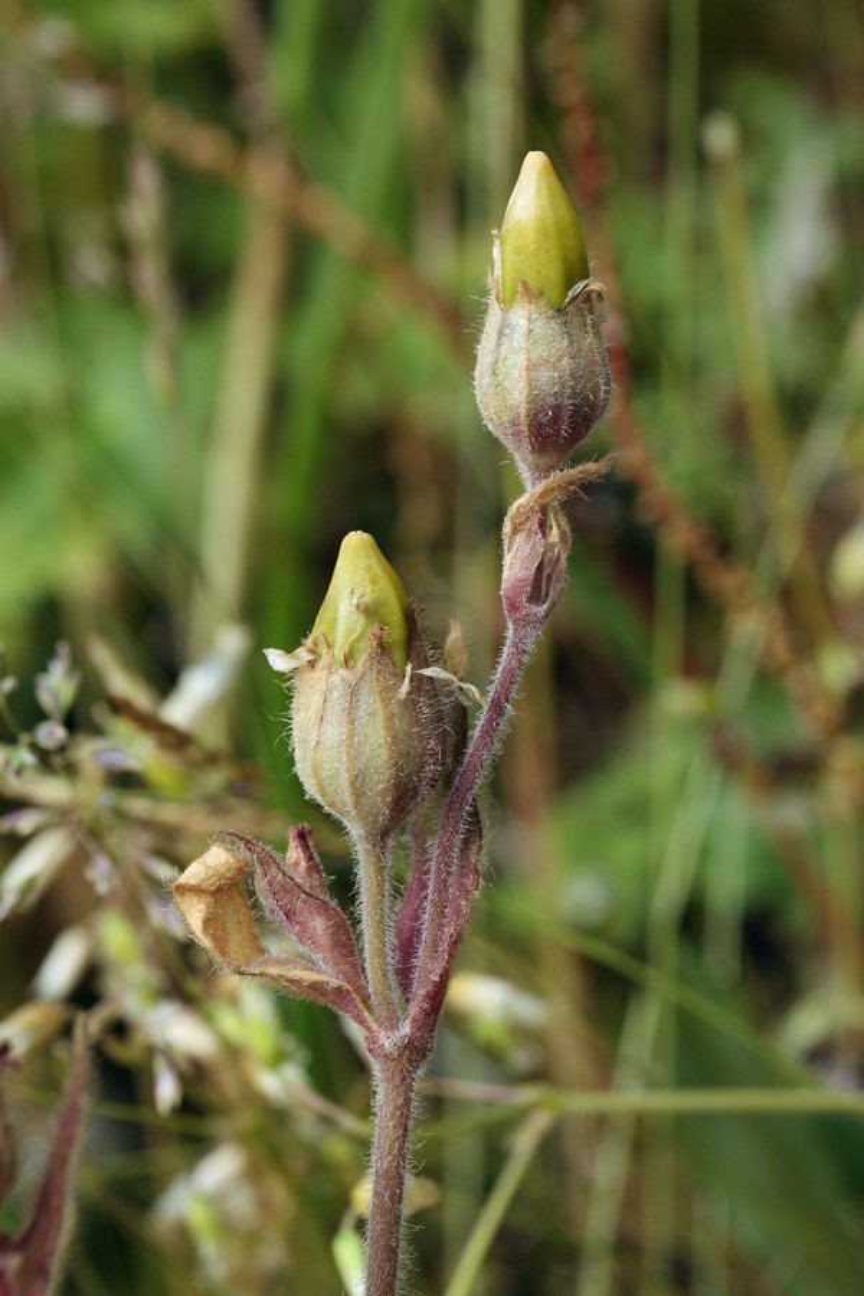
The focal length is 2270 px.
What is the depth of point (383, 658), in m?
0.132
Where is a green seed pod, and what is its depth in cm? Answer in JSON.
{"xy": [540, 329], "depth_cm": 13.2}
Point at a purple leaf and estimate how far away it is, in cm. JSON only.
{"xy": [306, 905], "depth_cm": 13.6}
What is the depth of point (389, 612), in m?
0.132
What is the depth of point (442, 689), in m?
0.134
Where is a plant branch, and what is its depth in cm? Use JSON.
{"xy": [470, 791], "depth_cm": 13.2}
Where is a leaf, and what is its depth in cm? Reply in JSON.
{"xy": [239, 935], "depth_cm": 13.5}
